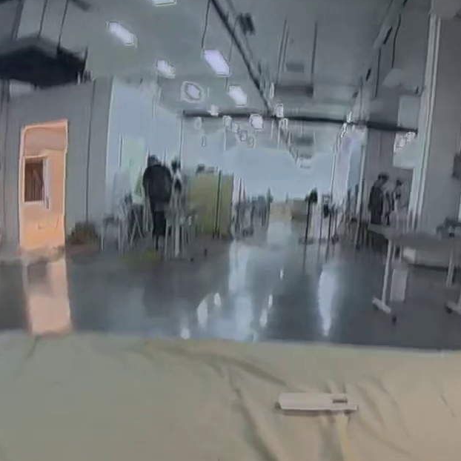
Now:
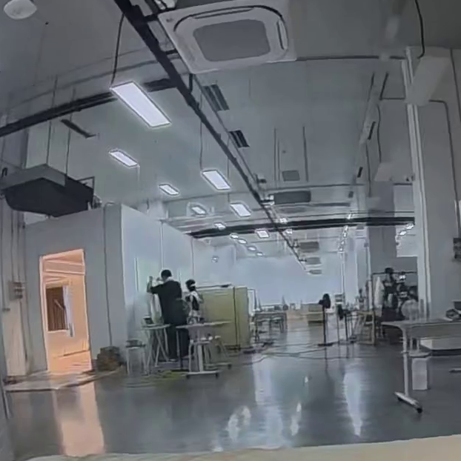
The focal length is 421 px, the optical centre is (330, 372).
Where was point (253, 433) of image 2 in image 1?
[221, 320]
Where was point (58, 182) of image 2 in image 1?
[50, 54]
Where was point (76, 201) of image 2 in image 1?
[66, 73]
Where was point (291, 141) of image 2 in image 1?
[301, 33]
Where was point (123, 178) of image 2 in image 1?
[118, 53]
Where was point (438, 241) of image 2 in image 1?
[438, 156]
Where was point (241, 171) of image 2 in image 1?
[244, 57]
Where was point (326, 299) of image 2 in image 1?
[313, 196]
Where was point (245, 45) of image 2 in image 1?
out of view
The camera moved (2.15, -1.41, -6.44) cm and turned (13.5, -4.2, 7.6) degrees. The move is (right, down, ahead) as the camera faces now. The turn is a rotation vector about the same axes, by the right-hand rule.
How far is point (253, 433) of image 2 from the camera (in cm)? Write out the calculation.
Same point in image 1: (221, 320)
Lens distortion: small
With the camera's turn undone = (221, 320) rotated by (-13.5, 4.2, -7.6) degrees = (254, 432)
Shift in x = 254 − 253 = 1 px, too small to triangulate
Depth ≈ 321.1 cm
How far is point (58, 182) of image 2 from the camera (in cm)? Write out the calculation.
Same point in image 1: (50, 54)
Lens distortion: too large to triangulate
Depth ≈ 543.5 cm
